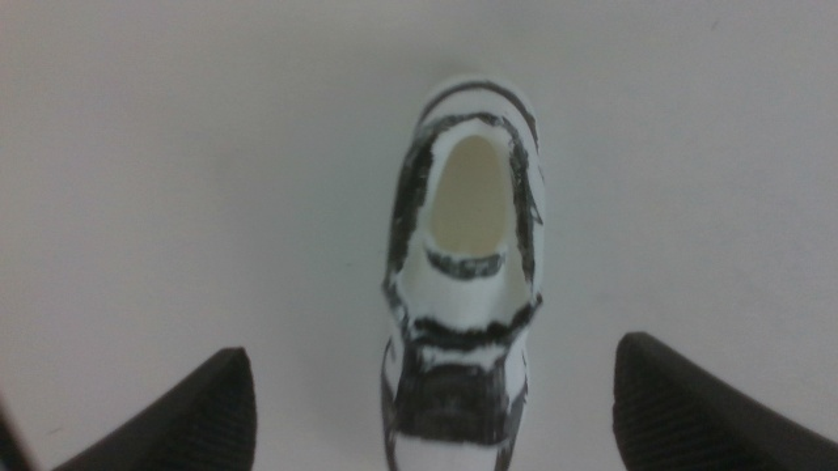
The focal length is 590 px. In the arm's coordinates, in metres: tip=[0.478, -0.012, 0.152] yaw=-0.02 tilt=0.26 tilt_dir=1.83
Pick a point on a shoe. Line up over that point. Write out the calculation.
Shoe: pixel (461, 281)
Going straight down, the gripper lands at: (447, 313)
Gap right in the image ≈ 0.004 m
Gap up in the image ≈ 0.010 m
Image right, in the arm's axes = (cos(yaw), sin(yaw)) = (cos(-0.02), sin(-0.02)) = (1.000, -0.020)
Image up, in the arm's axes = (-sin(yaw), cos(yaw)) = (0.020, 1.000)
Move = gap right * image right + gap up * image up = 0.004 * (1.000, -0.020) + 0.010 * (0.020, 1.000) = (0.004, 0.010) m
New position = tip + move = (0.478, -0.012) + (0.004, 0.010) = (0.482, -0.002) m
Length of the move = sqrt(0.004^2 + 0.010^2) = 0.011 m
Lined up to begin with (within 0.02 m)? 0.011 < 0.02, so yes
